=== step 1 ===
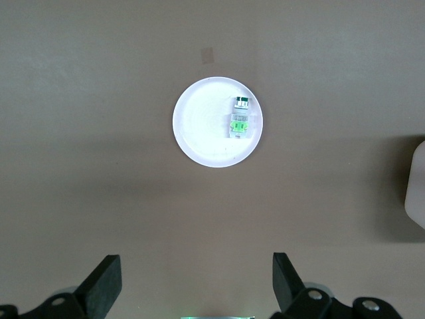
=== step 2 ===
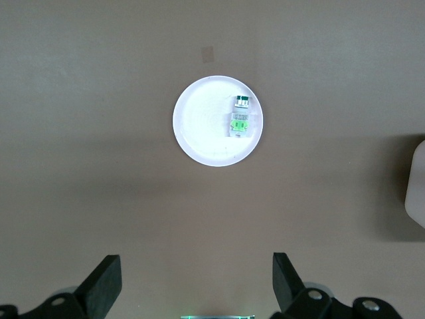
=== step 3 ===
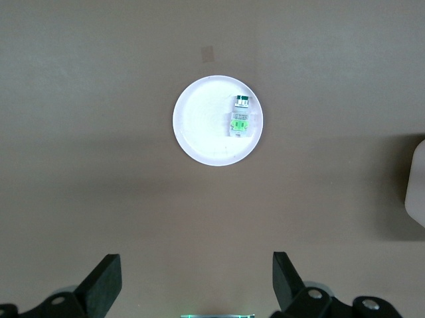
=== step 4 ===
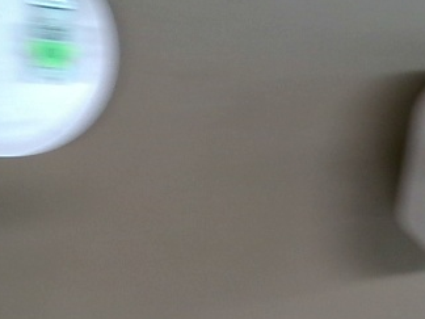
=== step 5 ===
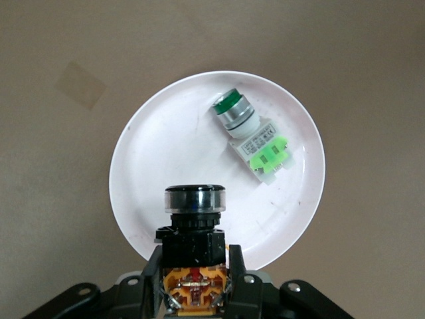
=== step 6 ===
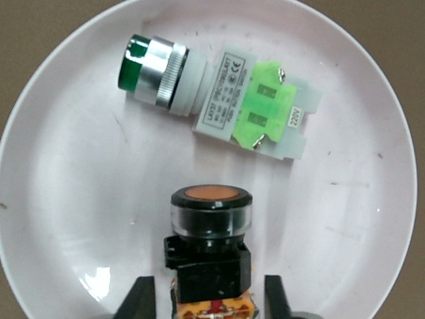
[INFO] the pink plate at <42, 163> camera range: 6 in.
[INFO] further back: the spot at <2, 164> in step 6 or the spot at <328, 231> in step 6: The spot at <328, 231> in step 6.
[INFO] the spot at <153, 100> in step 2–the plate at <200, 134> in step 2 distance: 5 in.
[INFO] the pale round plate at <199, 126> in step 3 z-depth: 21 in.
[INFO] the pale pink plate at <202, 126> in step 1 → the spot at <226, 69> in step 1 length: 5 in.
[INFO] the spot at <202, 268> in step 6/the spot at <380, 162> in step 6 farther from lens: The spot at <380, 162> in step 6.
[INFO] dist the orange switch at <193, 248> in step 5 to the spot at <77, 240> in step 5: 5 in.
